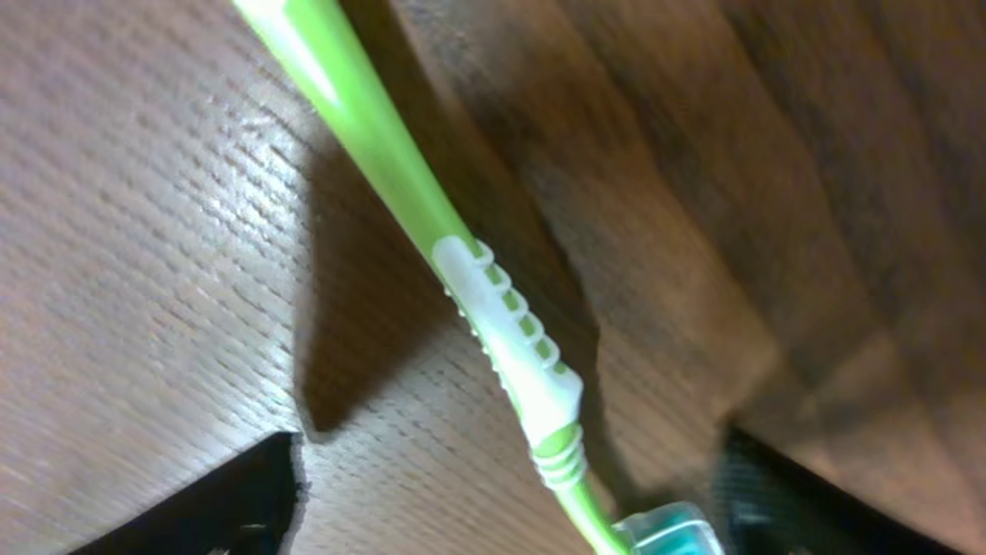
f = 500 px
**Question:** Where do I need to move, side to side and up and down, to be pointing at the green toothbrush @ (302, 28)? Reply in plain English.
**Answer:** 0.022 m to the left and 0.073 m up should do it.

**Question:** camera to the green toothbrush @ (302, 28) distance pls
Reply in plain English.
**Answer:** Depth: 0.059 m.

